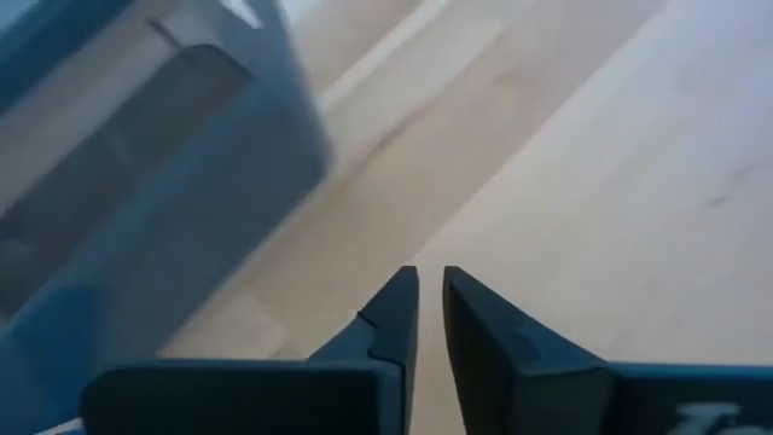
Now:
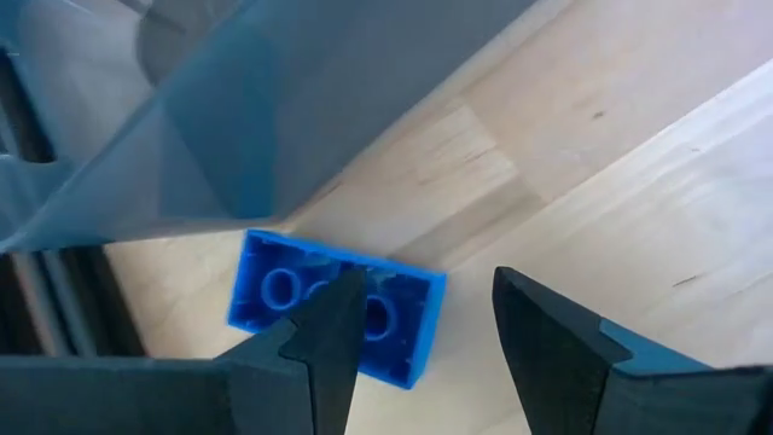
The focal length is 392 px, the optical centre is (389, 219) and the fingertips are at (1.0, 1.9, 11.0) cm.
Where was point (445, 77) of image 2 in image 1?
[225, 276]
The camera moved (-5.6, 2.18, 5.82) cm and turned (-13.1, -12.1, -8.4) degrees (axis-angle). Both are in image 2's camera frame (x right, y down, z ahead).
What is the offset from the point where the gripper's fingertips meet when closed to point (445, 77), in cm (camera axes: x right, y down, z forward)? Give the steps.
Match in image 1: (225, 276)
Lens distortion: small
With the camera's turn undone = (225, 276) rotated by (13.1, 12.1, 8.4) degrees = (316, 168)
Parallax in x = 316 − 445 = -129 px
Pixels from centre = 316 − 389 = -73 px
Depth = (focal length × move right − pixels from centre × move ahead) ÷ parallax = (392 × (-5.6) − (-73) × 5.82) ÷ (-129) = (-2195.2 − (-424.86)) ÷ (-129) = -1770.34 ÷ (-129) = 13.7 cm
Right of the camera = (x − centre x) × depth ÷ focal length = (445 − 389) × 13.7 ÷ 392 = 2.0 cm
Down from the camera = (y − centre y) × depth ÷ focal length = (77 − 219) × 13.7 ÷ 392 = -5.0 cm
From the fingertips = (right, down, depth) − fingertips = (2.0, -5.0, 13.7) − (1.0, 1.9, 11.0) = (1.0, -6.9, 2.7) cm
Between the fingers? no
